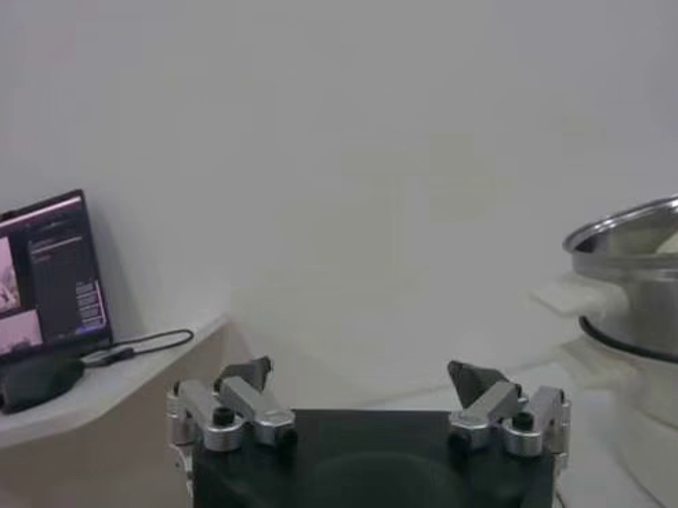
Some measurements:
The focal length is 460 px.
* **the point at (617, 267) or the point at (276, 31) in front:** point at (617, 267)
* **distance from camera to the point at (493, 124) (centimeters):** 64.9
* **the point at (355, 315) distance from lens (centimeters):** 71.4
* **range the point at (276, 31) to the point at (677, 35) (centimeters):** 55.4
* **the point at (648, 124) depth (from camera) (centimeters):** 61.3
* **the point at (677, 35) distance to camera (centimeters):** 59.5
